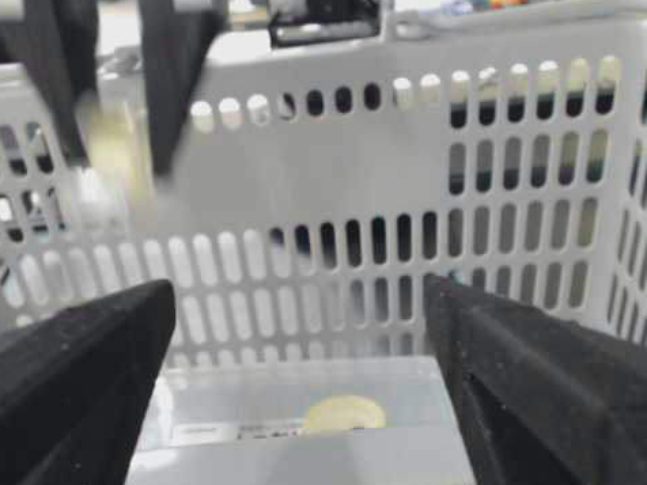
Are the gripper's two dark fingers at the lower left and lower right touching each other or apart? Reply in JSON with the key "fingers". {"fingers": "apart"}
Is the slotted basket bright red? No, the basket is white or light grey.
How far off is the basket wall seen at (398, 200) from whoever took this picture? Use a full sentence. Relative to the camera, the basket wall seen at (398, 200) sits at a depth of 48.0 centimetres.
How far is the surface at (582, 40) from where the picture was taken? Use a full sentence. The camera sees the surface at (582, 40) at a depth of 44.1 centimetres.
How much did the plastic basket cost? The photo can't show what the basket cost.
